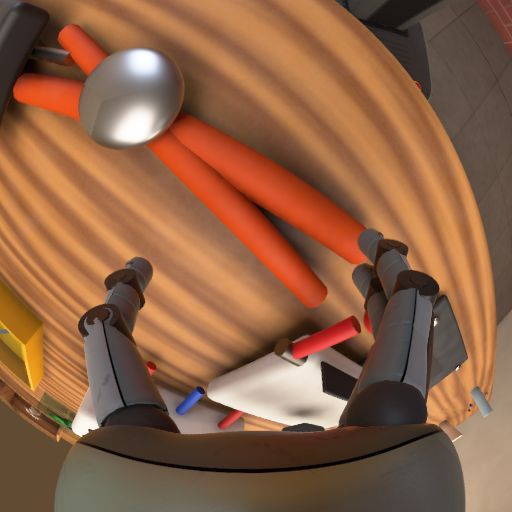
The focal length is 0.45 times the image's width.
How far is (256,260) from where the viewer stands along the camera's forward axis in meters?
0.21

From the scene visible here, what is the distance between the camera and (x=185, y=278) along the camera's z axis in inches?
8.69

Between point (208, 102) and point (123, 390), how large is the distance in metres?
0.19

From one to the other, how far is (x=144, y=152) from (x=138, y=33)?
11.8 centimetres

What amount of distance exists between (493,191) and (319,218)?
64.12 inches

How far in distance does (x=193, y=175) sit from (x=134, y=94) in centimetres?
7.0

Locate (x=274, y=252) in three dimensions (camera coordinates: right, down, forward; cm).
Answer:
(1.4, -0.3, 16.7)

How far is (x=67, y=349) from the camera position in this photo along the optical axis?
11.52 inches

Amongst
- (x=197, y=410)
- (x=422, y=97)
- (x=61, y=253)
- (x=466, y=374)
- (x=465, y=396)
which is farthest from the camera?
(x=465, y=396)

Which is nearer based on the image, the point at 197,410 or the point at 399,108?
the point at 399,108

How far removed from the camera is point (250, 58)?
13.2cm

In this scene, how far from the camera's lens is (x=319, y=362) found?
0.645ft

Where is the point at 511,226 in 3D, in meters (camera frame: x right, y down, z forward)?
(1.920, -0.222, 0.926)

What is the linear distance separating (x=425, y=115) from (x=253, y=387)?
33.8 cm

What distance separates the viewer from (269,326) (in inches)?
9.87

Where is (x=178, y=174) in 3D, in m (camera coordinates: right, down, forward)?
(-0.053, -0.055, 0.143)

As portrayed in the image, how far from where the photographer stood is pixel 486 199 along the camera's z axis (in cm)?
85.8

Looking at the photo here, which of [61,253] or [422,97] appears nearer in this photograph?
[422,97]

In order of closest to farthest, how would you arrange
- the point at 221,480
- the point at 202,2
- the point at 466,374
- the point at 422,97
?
the point at 221,480 → the point at 202,2 → the point at 422,97 → the point at 466,374

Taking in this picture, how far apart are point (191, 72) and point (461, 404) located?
50.35 inches

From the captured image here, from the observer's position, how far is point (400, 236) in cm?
20.2

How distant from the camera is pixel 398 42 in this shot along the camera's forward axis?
1.300ft

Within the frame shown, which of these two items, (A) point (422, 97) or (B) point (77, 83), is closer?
(B) point (77, 83)
